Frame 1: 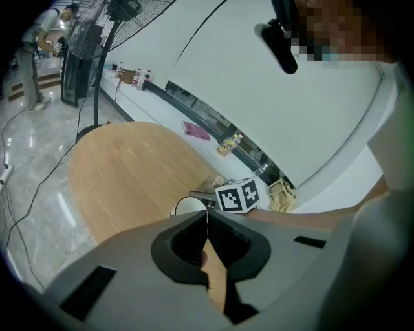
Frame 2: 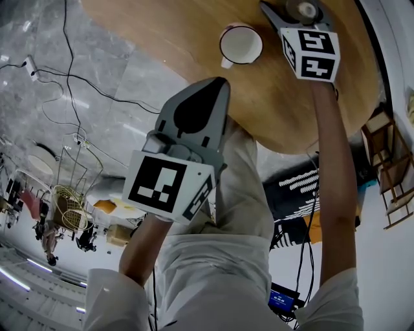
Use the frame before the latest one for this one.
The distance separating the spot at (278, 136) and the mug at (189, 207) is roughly 855 mm.
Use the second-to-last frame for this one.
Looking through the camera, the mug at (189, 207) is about 207 mm away.
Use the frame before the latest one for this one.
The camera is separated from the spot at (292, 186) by 871 mm.
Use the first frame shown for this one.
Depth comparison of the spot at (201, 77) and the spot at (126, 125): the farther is the spot at (201, 77).
